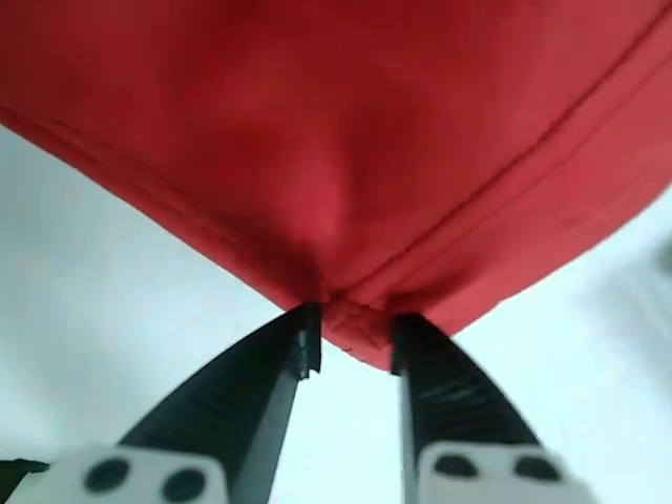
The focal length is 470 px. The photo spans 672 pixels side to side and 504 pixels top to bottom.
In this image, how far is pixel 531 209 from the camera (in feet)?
0.421

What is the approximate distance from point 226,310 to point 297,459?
0.078 metres

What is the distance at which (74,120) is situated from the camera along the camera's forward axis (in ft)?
0.429

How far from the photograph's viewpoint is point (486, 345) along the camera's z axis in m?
0.156

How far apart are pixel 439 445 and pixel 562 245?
77 mm

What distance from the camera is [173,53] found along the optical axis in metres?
0.120

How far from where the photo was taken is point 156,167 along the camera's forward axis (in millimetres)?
136

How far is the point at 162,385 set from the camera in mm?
179

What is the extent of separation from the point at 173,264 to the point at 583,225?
121mm

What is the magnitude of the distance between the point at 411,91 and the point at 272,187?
46 mm

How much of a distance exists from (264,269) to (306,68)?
0.058 metres

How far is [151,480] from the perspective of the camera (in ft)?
0.233

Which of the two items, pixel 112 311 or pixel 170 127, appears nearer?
pixel 170 127

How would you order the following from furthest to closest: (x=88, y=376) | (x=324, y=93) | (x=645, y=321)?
(x=88, y=376)
(x=645, y=321)
(x=324, y=93)

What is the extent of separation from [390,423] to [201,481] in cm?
11.7

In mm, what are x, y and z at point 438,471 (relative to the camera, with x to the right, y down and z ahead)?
(14, 34, 74)

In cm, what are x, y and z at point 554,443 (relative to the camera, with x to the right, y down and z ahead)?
(7.7, 7.1, 17.5)

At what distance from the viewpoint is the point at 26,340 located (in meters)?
0.174

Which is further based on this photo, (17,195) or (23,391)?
(23,391)

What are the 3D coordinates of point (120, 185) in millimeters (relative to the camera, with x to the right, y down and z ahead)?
(-65, -19, 136)

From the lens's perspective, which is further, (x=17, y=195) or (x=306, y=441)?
(x=306, y=441)

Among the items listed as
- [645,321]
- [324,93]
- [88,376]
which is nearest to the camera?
[324,93]

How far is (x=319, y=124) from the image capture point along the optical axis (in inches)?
4.93
